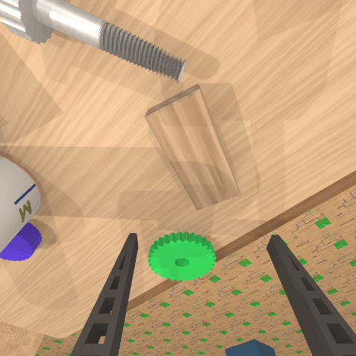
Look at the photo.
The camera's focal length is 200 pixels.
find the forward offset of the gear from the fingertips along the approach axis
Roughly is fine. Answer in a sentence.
It's 8 millimeters.

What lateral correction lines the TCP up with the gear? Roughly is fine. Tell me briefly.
From here, 14 millimeters to the left.

